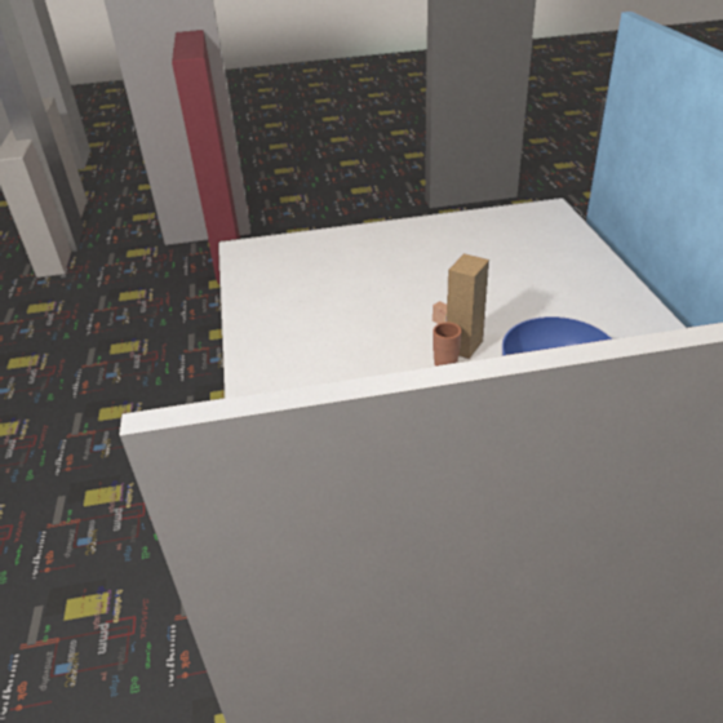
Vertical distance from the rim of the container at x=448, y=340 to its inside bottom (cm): 6.2
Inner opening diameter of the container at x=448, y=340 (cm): 4.0
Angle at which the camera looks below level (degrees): 38
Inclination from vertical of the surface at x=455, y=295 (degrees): 0
